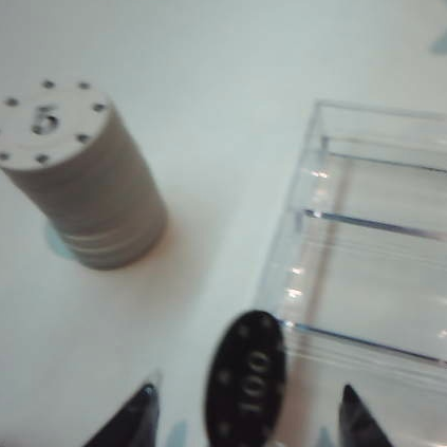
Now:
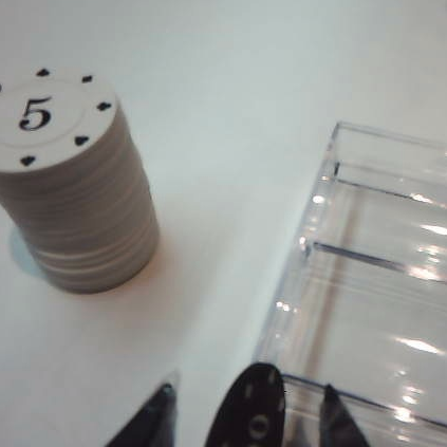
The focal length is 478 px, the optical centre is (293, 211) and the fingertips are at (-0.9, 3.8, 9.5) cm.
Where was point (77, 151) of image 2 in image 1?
[81, 148]
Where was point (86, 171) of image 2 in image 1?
[90, 165]
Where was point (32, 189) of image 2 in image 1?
[48, 182]
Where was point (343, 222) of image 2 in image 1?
[334, 191]
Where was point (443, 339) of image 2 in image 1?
[427, 286]
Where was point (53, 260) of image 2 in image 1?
[76, 242]
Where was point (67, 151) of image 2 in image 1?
[72, 149]
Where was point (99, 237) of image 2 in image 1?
[110, 220]
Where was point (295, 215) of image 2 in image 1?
[284, 187]
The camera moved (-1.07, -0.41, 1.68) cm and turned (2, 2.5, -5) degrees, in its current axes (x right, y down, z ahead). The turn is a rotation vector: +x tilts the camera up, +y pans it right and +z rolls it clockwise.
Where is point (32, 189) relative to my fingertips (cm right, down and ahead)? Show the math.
Match in image 1: (48, 182)
Lens distortion: small
With the camera's turn undone = (48, 182) rotated by (-2, -2.5, 5) degrees = (25, 176)
Shift in y = 176 - 189 = -13 px
Pixels from centre = 176 - 211 = -35 px
Depth = (focal length * move down - pixels from centre * move ahead) / shift = (478 * (-0.41) - (-35) * 1.68) / (-13) = (-195.98 - (-58.8)) / (-13) = -137.18 / (-13) = 10.6 cm
Right of the camera = (x - centre x) * depth / focal length = (32 - 293) * 10.6 / 478 = -5.8 cm
Down from the camera = (y - centre y) * depth / focal length = (189 - 211) * 10.6 / 478 = -0.5 cm
From the fingertips = (right, down, depth) - fingertips = (-5.8, -0.5, 10.6) - (-0.9, 3.8, 9.5) = (-4.9, -4.3, 1.1) cm
Between the fingers? no
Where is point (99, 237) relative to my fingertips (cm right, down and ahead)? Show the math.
Match in image 1: (110, 220)
Lens distortion: small
With the camera's turn undone = (110, 220) rotated by (-2, -2.5, 5) degrees = (85, 220)
Shift in y = 220 - 237 = -17 px
Pixels from centre = 220 - 211 = 9 px
Depth = (focal length * move down - pixels from centre * move ahead) / shift = (478 * (-0.41) - 9 * 1.68) / (-17) = (-195.98 - 15.12) / (-17) = -211.1 / (-17) = 12.4 cm
Right of the camera = (x - centre x) * depth / focal length = (99 - 293) * 12.4 / 478 = -5.0 cm
Down from the camera = (y - centre y) * depth / focal length = (237 - 211) * 12.4 / 478 = 0.7 cm
From the fingertips = (right, down, depth) - fingertips = (-5.0, 0.7, 12.4) - (-0.9, 3.8, 9.5) = (-4.1, -3.1, 2.9) cm
Between the fingers? no
